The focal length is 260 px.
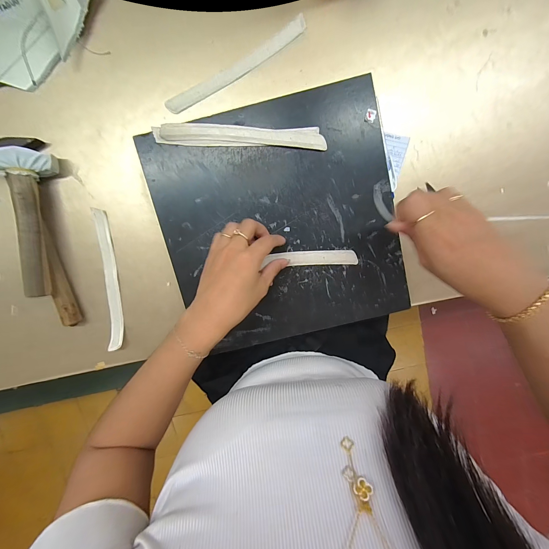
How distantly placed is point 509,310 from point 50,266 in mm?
524

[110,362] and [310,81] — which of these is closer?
[310,81]

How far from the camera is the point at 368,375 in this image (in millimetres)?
371

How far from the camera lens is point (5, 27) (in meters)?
0.29

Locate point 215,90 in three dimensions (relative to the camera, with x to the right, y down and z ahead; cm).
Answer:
(-7.6, -23.8, 33.1)

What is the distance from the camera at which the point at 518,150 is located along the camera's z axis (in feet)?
1.15

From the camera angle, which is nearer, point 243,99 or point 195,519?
point 195,519

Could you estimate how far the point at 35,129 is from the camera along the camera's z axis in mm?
337

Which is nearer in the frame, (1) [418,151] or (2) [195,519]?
(2) [195,519]

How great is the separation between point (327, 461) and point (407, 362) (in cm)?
115.8

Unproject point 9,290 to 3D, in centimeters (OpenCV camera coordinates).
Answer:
(-38.8, 2.2, 37.9)

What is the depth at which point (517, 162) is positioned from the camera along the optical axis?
351 millimetres

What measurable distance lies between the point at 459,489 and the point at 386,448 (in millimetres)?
45

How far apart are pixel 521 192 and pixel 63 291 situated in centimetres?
64.5

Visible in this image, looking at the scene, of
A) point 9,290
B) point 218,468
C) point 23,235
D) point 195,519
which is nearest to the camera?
point 195,519

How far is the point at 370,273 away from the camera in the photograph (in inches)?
13.90

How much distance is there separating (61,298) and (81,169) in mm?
179

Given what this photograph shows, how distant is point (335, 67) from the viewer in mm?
327

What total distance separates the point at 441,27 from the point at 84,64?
45.4 centimetres

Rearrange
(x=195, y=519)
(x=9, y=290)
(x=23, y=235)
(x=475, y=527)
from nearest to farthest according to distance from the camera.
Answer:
1. (x=475, y=527)
2. (x=195, y=519)
3. (x=23, y=235)
4. (x=9, y=290)

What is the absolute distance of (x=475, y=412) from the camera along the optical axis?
3.586 feet

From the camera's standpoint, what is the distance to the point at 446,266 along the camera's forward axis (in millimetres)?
242

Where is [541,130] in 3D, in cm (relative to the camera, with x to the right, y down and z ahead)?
(35.7, -19.3, 34.5)
